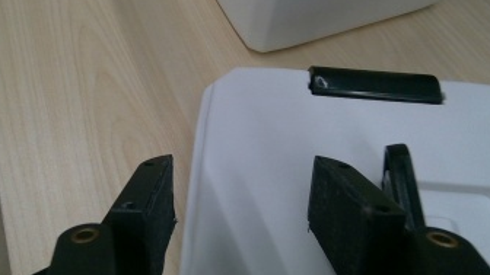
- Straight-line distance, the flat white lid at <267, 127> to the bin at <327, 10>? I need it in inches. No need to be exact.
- 4 inches or so.
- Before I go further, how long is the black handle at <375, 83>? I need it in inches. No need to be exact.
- 3 inches, roughly.
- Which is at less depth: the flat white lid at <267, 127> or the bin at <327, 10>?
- That would be the flat white lid.
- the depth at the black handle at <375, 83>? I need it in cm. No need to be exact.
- Depth: 16 centimeters.
